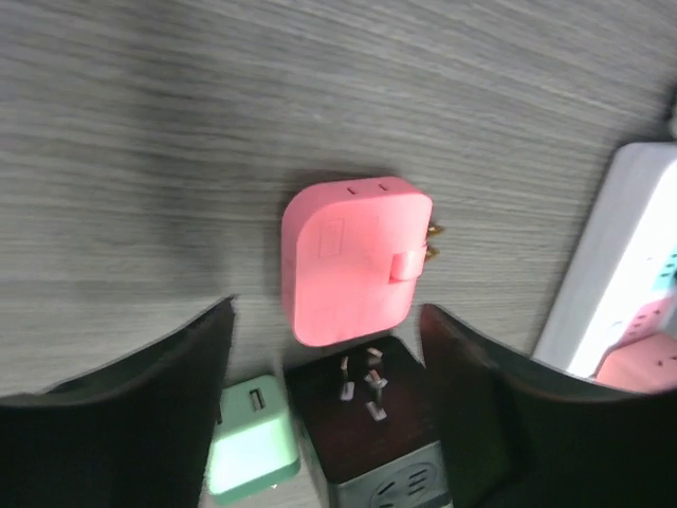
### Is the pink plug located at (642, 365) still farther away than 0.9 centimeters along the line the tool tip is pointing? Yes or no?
yes

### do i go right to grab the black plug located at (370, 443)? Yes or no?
yes

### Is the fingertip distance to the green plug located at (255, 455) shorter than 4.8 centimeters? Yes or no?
no

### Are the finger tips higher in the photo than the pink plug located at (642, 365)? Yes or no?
yes

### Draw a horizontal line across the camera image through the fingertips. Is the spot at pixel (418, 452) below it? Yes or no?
yes

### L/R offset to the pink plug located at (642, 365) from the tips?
17.7 centimeters to the right

